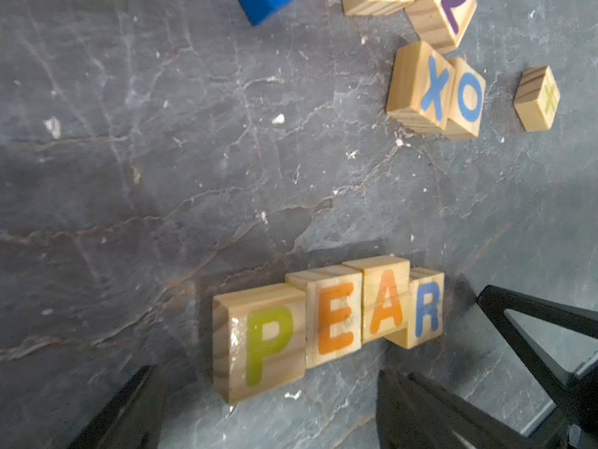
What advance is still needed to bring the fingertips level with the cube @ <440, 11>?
Approx. 4.2 inches.
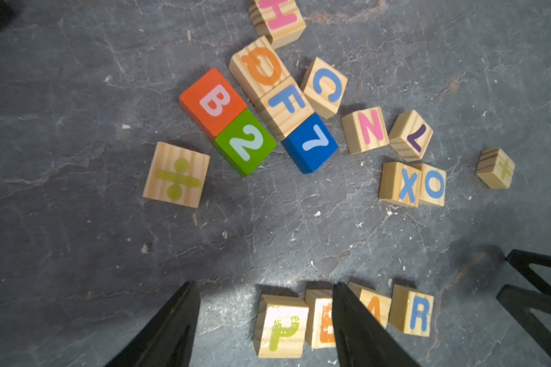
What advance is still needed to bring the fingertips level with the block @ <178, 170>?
Approx. 1.7 inches.
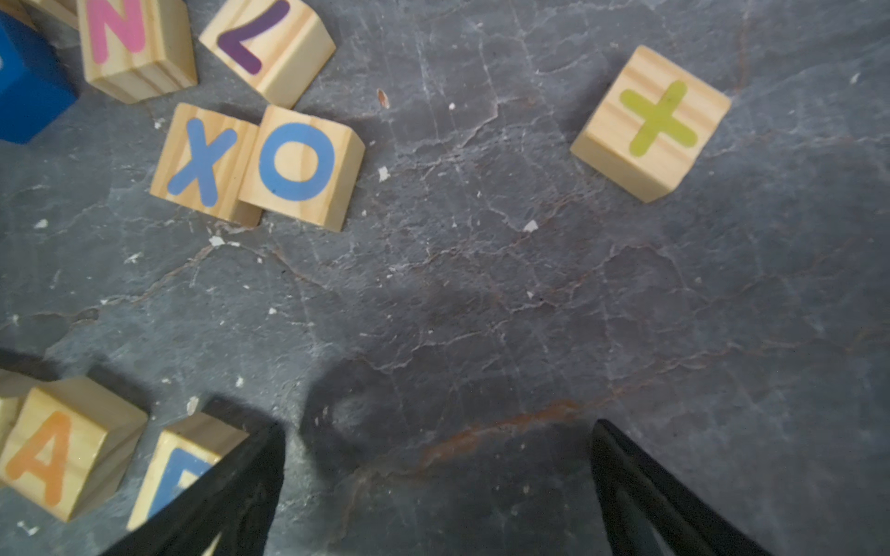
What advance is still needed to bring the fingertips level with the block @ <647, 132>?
Approx. 1.3 inches.
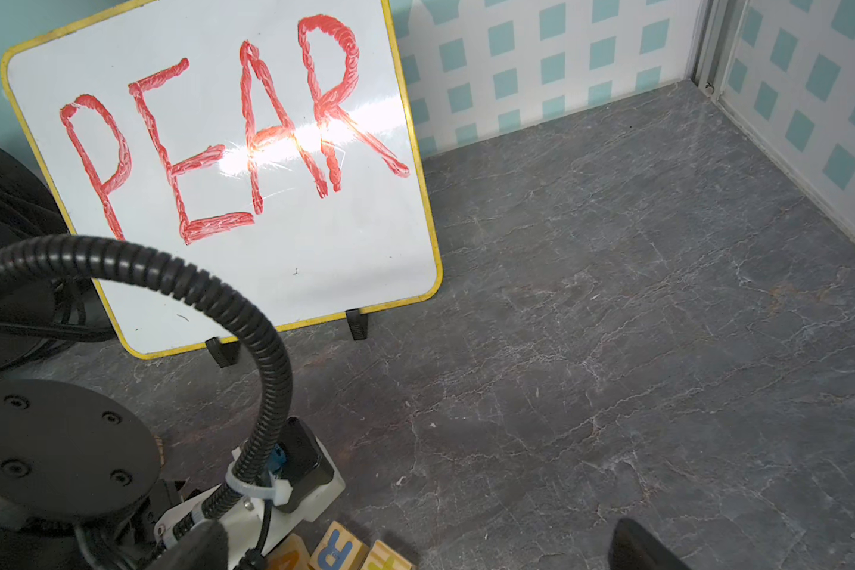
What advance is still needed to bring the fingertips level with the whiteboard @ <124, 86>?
Approx. 13.1 inches.
